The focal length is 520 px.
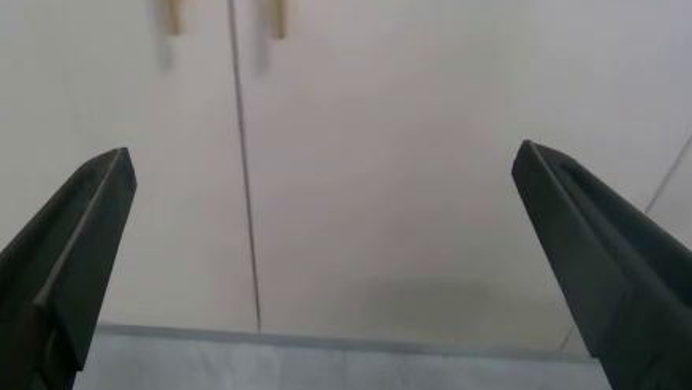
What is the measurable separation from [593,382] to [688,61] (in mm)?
582

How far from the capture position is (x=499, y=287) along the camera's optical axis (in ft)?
2.126

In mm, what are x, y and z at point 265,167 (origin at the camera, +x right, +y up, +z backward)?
(-82, 28, -513)

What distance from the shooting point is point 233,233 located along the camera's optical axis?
583 mm

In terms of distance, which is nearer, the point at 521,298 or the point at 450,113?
the point at 450,113

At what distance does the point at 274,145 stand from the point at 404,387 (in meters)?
0.511

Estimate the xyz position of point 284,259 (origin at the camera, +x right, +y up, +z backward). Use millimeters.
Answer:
(-74, -76, -615)

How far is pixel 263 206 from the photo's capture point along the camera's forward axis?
1.811ft

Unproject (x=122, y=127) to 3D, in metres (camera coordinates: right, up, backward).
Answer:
(-0.216, 0.066, -0.476)

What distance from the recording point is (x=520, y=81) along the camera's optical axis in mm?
447

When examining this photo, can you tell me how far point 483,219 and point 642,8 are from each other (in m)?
0.242

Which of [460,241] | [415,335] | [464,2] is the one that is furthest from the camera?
[415,335]

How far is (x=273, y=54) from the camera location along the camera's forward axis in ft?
1.396

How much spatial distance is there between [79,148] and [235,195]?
165mm

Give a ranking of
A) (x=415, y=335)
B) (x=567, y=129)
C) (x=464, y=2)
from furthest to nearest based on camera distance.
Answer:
(x=415, y=335) → (x=567, y=129) → (x=464, y=2)

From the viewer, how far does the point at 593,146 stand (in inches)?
19.53

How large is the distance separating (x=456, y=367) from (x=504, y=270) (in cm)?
29.9

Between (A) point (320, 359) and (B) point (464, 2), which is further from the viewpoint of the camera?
(A) point (320, 359)

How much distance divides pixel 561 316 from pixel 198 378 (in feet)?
1.784

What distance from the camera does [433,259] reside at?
2.006 ft

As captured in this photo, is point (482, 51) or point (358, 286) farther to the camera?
point (358, 286)

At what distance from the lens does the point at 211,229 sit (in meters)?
0.579

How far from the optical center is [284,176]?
522mm
